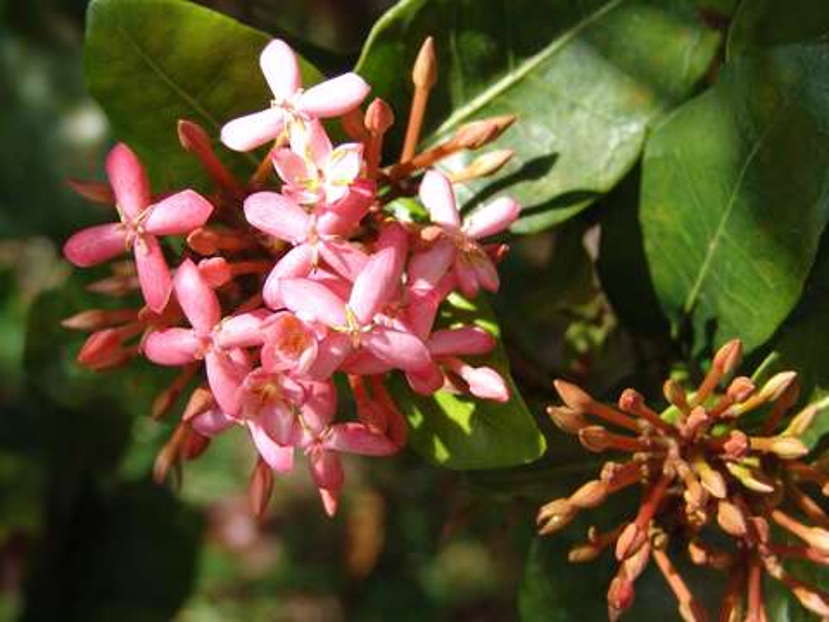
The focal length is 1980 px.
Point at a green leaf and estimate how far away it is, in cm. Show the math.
Position in the image: (470, 415)
Edges: (449, 298), (482, 467)
Apparent size = √((482 - 449)² + (467 - 298)²) = 172 px
True size ≈ 2.9 cm
Distance = focal length × true size / apparent size = 1980 × 2.9 / 172 = 33.4 cm
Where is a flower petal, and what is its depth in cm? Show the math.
Position in the image: (375, 284)
Edges: (358, 320), (394, 249)
Apparent size = √((394 - 358)² + (320 - 249)²) = 80 px
True size ≈ 1.2 cm
Distance = focal length × true size / apparent size = 1980 × 1.2 / 80 = 29.7 cm
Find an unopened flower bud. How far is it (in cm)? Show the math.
Position in the image: (482, 166)
Edges: (451, 180), (513, 152)
Apparent size = √((513 - 451)² + (180 - 152)²) = 68 px
True size ≈ 1.2 cm
Distance = focal length × true size / apparent size = 1980 × 1.2 / 68 = 34.9 cm
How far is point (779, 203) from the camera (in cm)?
33.1
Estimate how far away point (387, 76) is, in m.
0.350
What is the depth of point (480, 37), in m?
0.351
